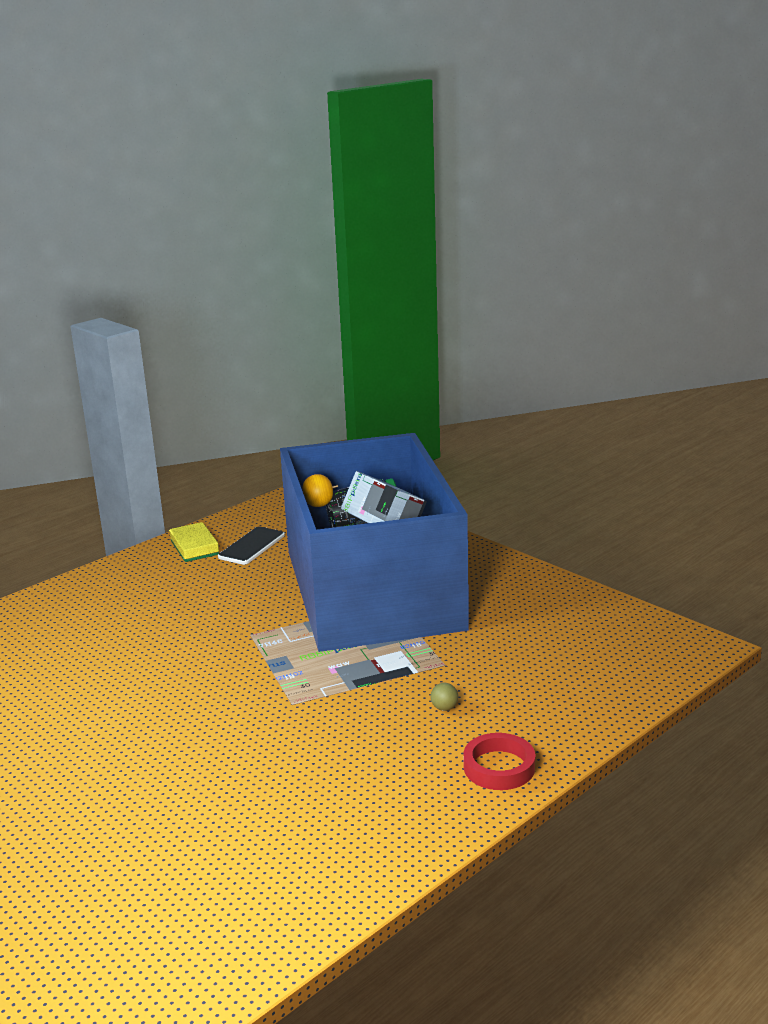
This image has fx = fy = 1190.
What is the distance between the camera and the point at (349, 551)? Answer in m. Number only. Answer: 1.9
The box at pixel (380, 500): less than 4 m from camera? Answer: Yep
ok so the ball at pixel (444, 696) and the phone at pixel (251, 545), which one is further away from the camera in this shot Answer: phone
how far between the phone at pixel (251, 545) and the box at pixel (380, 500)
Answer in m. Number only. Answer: 0.4
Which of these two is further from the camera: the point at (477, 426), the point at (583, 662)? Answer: point at (477, 426)
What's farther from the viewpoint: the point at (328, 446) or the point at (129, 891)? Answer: point at (328, 446)
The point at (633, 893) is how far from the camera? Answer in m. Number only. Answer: 2.5
